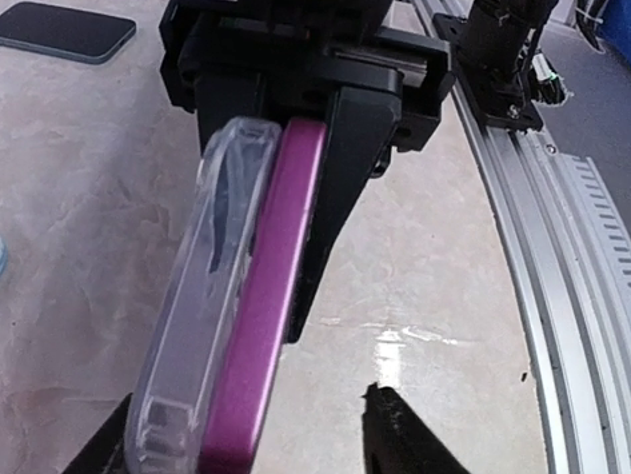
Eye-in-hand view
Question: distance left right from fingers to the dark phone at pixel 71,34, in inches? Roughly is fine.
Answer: left: 6

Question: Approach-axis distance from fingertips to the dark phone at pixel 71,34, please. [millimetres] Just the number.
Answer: 347

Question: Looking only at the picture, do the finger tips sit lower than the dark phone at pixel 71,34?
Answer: yes

